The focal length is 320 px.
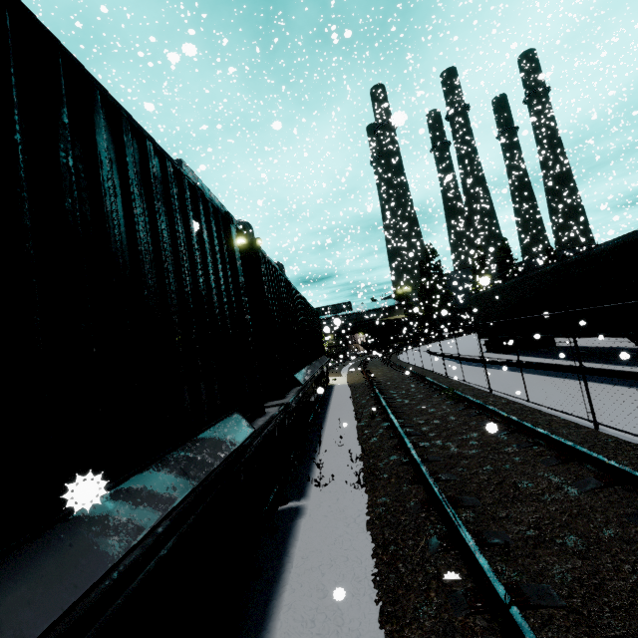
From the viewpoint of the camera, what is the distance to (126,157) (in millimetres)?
2193

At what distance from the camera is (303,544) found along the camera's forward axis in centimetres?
355

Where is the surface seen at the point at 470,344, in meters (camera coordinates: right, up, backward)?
(13.40, -2.26, -28.31)

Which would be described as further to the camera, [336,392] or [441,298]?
[441,298]

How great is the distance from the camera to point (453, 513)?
3.33 meters

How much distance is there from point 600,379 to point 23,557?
1385 centimetres

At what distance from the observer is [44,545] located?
1.14 m

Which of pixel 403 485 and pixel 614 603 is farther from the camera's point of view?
pixel 403 485

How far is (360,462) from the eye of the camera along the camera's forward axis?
5988 millimetres

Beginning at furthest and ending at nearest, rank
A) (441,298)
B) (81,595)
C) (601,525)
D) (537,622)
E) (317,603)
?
1. (441,298)
2. (601,525)
3. (317,603)
4. (537,622)
5. (81,595)

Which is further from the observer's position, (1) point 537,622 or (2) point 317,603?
(2) point 317,603

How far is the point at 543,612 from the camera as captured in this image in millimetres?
2314

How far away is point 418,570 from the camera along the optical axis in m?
2.96

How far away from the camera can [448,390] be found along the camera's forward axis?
996cm

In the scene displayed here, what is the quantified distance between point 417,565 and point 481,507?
3.97 ft

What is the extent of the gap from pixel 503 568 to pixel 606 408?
719 centimetres

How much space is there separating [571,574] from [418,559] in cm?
123

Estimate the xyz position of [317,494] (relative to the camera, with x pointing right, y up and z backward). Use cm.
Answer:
(-2, -260, -471)

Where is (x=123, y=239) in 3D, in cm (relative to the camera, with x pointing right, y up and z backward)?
(-126, 51, -205)

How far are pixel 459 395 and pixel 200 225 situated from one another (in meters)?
8.28

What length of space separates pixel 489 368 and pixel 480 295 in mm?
4726

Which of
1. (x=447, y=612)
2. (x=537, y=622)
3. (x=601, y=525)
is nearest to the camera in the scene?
(x=537, y=622)

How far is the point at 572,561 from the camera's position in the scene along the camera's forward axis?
273 cm
